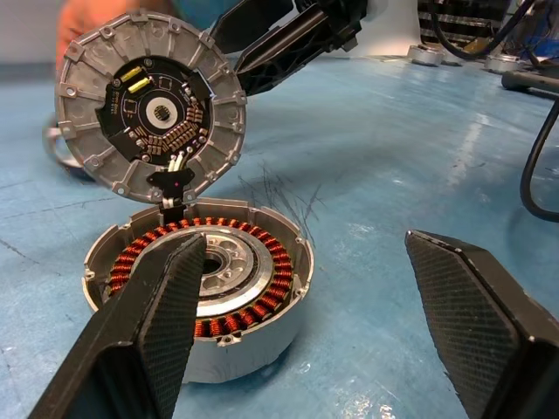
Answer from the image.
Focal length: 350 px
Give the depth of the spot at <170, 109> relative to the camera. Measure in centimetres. 17.8
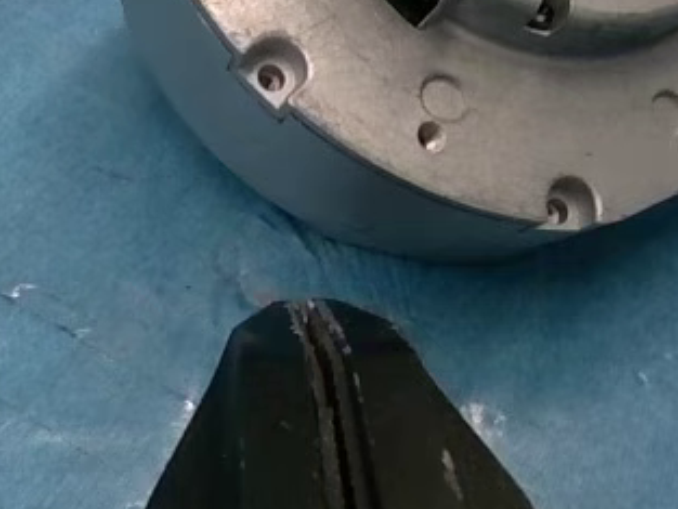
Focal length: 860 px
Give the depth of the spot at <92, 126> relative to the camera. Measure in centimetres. 12.5
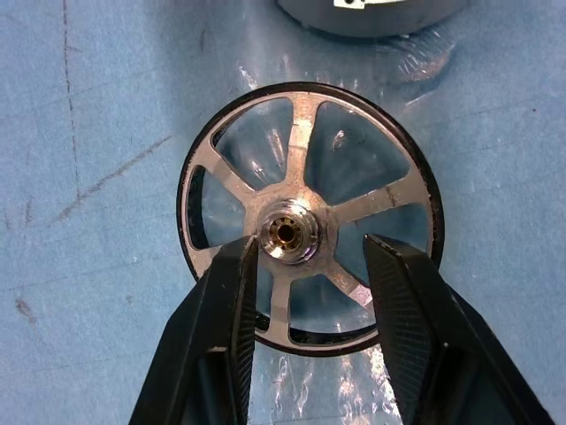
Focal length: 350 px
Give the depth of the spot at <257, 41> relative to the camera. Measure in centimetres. 12.3
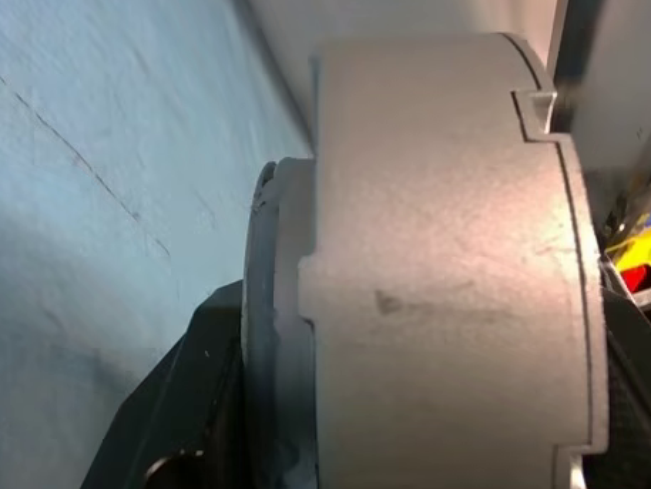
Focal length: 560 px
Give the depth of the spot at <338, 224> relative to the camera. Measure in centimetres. 6.3
